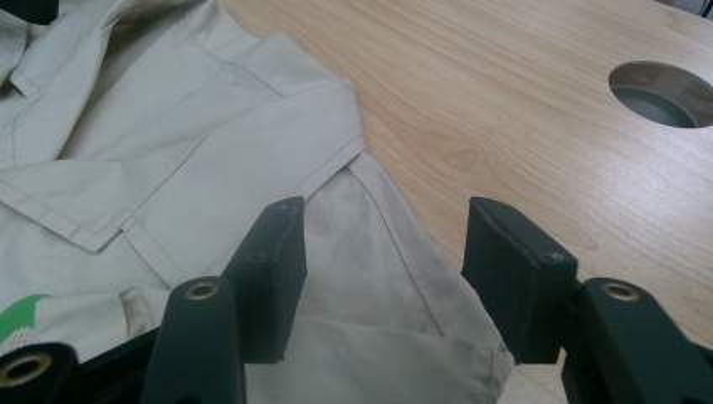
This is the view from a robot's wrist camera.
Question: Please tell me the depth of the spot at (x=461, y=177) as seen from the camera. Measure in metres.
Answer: 0.147 m

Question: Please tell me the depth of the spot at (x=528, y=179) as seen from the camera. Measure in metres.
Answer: 0.146 m

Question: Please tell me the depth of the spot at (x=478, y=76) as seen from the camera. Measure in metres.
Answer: 0.183 m

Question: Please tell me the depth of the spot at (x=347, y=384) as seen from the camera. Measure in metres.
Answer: 0.079 m

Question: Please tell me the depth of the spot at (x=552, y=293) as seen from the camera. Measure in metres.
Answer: 0.066 m

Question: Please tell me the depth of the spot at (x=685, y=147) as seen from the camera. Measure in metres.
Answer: 0.155 m

